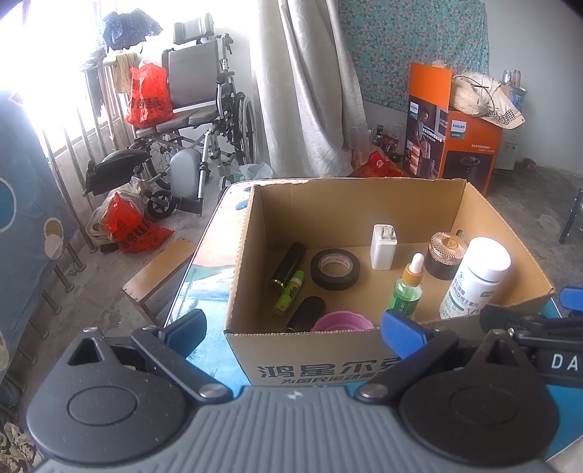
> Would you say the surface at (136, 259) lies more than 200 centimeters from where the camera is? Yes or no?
No
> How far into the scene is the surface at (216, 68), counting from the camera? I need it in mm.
1350 millimeters
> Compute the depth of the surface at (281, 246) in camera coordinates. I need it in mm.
406 millimeters
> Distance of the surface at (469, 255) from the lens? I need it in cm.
24.0 centimeters
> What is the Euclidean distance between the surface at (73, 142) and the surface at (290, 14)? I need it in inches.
52.0 inches
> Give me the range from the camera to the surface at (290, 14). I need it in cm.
84.4 centimeters
